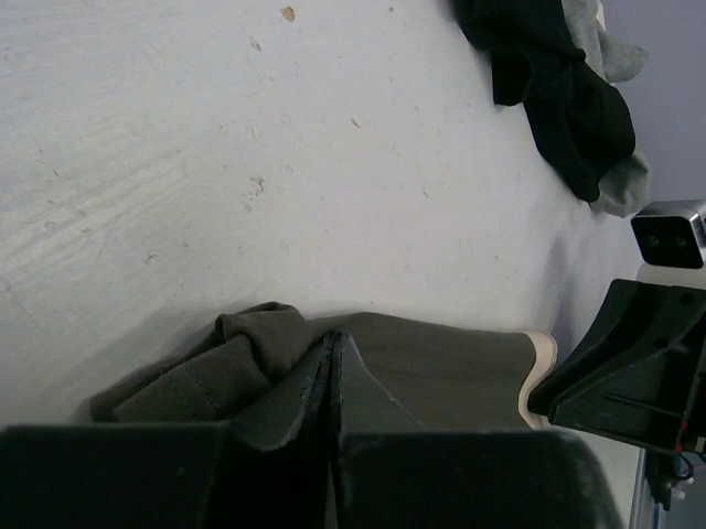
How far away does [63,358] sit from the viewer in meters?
0.098

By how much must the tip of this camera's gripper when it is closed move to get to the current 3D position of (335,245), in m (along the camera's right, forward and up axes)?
(-0.001, 0.017, 0.033)

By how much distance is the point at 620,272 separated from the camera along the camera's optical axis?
48.2 centimetres

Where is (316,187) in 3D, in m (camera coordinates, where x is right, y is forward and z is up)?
(-0.017, 0.161, 0.030)

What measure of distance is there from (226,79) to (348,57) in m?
0.065

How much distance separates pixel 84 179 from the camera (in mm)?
105

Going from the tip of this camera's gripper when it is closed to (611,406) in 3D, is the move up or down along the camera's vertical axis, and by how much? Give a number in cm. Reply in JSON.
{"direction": "down", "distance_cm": 5.6}

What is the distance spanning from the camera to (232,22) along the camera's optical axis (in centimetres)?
14.2

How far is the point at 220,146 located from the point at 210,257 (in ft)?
0.116

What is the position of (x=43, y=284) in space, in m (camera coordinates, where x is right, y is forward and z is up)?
(-0.072, 0.097, -0.004)

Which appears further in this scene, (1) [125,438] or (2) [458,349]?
(2) [458,349]

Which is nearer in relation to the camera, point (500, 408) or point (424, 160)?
point (424, 160)

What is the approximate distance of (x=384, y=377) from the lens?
176 millimetres

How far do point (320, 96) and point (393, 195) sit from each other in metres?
0.053

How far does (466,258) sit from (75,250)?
0.600 feet

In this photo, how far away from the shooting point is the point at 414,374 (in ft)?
0.624

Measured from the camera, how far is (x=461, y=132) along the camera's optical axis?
247 mm

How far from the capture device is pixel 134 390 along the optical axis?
0.108 m

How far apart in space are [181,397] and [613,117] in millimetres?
384

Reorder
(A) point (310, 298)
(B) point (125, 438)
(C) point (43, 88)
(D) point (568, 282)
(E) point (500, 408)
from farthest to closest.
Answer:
(D) point (568, 282) > (E) point (500, 408) > (A) point (310, 298) > (C) point (43, 88) > (B) point (125, 438)

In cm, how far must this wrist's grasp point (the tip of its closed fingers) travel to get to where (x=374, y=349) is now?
2.8

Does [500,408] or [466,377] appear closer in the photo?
[466,377]

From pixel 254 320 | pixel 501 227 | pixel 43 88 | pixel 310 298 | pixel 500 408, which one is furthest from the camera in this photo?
pixel 501 227

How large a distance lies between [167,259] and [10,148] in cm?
4.2

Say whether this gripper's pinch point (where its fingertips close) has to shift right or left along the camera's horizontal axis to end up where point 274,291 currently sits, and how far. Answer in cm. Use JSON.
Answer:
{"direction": "left", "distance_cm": 2.0}

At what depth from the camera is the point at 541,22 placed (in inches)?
10.67

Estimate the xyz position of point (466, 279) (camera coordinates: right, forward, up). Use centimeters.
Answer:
(5.7, 23.2, -0.6)
